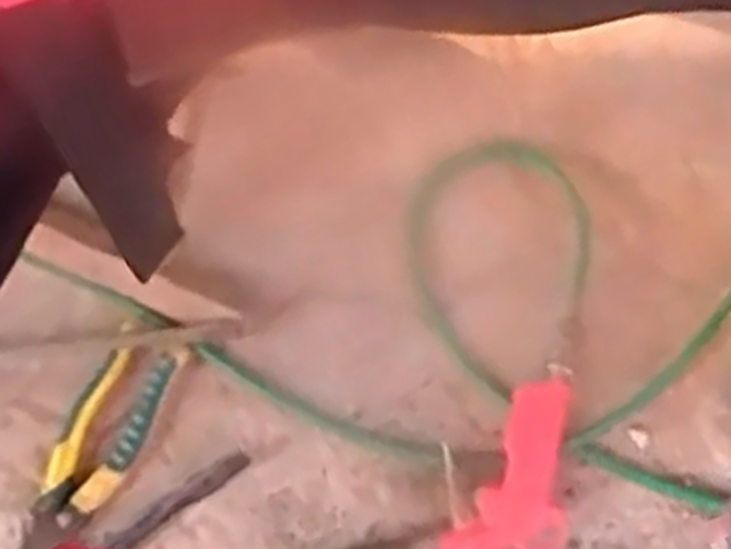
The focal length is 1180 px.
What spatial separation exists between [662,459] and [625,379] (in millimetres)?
60

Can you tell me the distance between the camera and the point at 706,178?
2.773ft

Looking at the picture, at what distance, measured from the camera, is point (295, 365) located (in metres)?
0.79

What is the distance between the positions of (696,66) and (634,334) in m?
0.22

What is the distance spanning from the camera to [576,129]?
86.6 centimetres

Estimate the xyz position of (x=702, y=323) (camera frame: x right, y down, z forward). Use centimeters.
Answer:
(22.9, 3.3, 80.0)

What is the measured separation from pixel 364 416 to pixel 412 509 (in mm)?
68

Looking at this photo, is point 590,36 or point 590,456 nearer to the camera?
point 590,456

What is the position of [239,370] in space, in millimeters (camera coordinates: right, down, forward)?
(-84, 63, 791)

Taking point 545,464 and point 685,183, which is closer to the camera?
point 545,464

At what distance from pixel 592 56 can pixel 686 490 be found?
330mm

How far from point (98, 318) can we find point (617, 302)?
0.36 metres

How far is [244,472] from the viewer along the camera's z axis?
0.77 metres

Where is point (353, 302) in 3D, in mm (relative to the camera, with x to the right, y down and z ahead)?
(-8, 19, 806)

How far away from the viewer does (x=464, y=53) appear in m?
0.88

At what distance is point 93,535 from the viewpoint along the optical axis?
0.75 meters

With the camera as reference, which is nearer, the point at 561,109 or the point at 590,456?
the point at 590,456

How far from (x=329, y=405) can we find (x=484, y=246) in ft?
0.51

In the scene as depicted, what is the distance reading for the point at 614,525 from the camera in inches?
30.35

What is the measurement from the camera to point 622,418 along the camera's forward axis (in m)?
0.79

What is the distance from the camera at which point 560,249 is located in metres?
0.81
